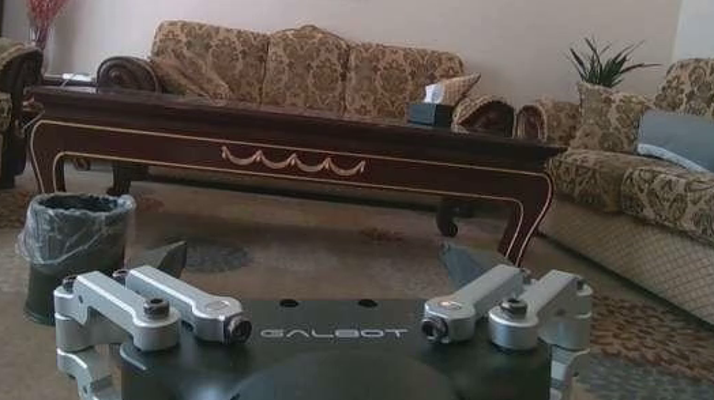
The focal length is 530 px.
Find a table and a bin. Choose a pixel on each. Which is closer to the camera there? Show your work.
Table: pixel (270, 136), depth ≈ 163.9 cm
Bin: pixel (72, 241), depth ≈ 115.9 cm
Depths: 115.9 < 163.9
Answer: bin
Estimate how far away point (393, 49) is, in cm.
342.2
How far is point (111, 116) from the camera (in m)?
1.627
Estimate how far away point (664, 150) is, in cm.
207.6
